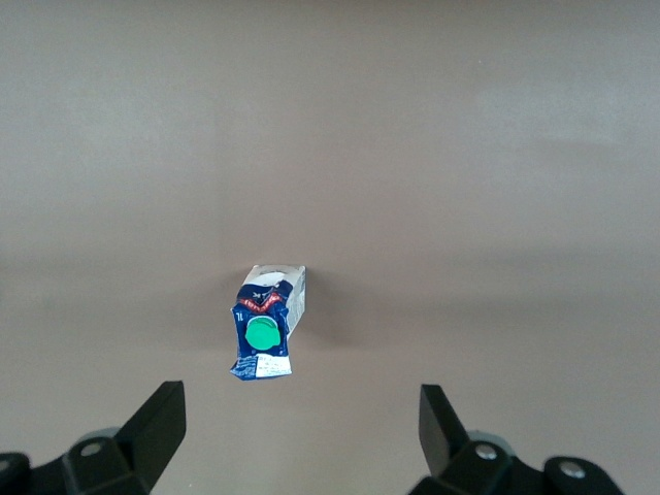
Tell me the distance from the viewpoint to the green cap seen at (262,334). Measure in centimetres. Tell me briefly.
The range from the camera to the green cap seen at (262,334) is 39.8 cm.

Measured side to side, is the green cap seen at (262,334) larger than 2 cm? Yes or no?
yes

